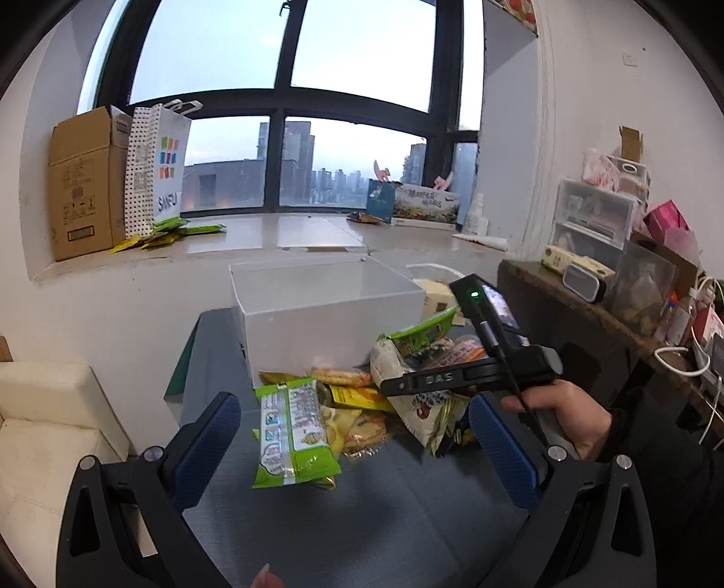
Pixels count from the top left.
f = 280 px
Depth comparison between the green packet near (292, 429) and the spot at pixel (511, 363): which is farther?
A. the spot at pixel (511, 363)
B. the green packet near (292, 429)
B. the green packet near (292, 429)

Say how far the green packet near (292, 429) is from the paper bag near (156, 167).
A. 809 millimeters
B. 381 millimeters
A. 809 millimeters

What's the distance to the dark table near (362, 520) from the camera position?
A. 221 millimeters
B. 89 millimeters
C. 140 millimeters
A. 221 millimeters

how far away is the spot at pixel (459, 430) from the camera in this shot
A. 180 millimeters
B. 290 millimeters
B. 290 millimeters

How much larger is the depth of the paper bag near (156, 167) than that of the open white box near (330, 316)?
A. 192 millimeters
B. 302 millimeters
A. 192 millimeters

